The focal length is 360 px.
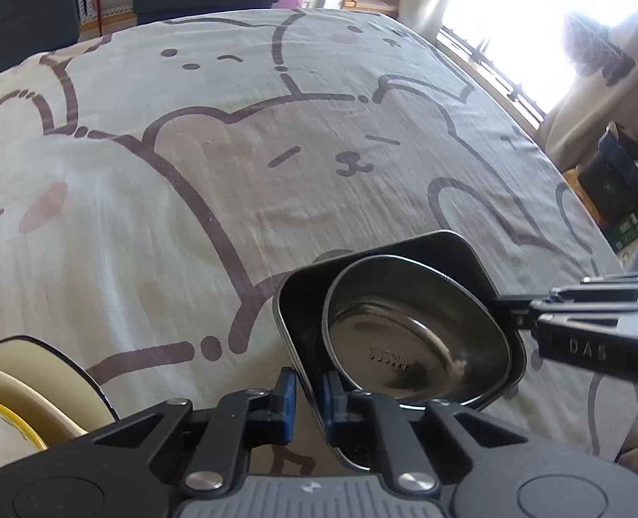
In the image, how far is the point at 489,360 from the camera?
182 millimetres

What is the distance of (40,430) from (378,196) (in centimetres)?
27.2

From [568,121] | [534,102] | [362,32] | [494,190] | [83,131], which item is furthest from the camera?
[534,102]

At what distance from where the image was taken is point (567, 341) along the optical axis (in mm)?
126

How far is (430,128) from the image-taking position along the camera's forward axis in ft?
1.188

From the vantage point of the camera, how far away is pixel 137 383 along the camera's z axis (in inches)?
6.83

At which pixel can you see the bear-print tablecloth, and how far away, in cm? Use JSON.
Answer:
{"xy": [263, 159], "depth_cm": 27.8}

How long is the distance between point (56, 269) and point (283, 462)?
0.189 m

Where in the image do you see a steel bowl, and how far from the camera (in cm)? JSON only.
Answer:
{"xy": [407, 341], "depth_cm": 19.6}

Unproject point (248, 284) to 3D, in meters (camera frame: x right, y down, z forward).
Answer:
(-0.044, 0.016, 0.222)

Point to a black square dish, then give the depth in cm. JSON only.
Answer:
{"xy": [296, 308], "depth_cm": 17.1}

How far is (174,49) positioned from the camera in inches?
13.40

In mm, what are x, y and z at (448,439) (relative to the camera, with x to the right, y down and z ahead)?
(30, 41, 71)

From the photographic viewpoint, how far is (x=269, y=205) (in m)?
0.256

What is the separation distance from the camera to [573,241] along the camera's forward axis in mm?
342

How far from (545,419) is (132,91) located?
0.470 meters

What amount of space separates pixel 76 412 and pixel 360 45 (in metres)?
0.506

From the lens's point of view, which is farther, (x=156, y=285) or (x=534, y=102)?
(x=534, y=102)

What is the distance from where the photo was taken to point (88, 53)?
0.311m

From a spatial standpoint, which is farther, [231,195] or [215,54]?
[215,54]
